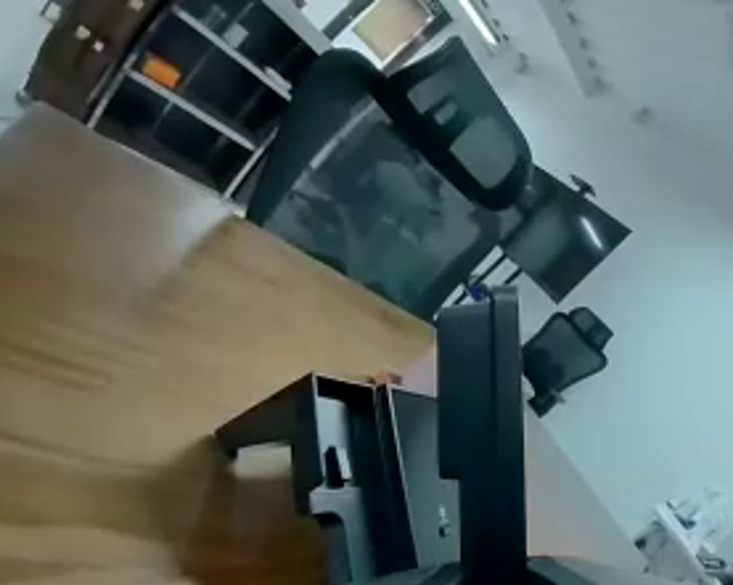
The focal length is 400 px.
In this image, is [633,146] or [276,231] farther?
[633,146]

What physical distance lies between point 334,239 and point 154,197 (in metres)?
0.300

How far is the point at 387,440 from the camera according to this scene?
19.5 centimetres

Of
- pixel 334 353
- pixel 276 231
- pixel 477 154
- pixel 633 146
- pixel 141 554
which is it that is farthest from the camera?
pixel 633 146

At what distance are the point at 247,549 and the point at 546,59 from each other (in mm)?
4231

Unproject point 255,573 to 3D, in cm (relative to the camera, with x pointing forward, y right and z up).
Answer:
(17.3, -6.2, -13.4)

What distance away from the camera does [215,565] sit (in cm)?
16.5

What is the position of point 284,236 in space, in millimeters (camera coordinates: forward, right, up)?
(609, -122, 82)

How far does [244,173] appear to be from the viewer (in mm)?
1929

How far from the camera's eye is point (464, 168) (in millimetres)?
692

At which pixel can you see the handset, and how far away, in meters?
(480, 533), 0.086 meters

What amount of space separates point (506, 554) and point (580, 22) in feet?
12.121

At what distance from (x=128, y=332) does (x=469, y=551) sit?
24.3 centimetres

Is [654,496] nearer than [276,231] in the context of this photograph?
No

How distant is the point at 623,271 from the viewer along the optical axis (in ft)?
7.247

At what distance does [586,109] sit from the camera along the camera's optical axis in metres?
2.984

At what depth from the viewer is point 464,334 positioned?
0.329 feet

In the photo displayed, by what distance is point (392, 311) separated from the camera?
0.664 metres
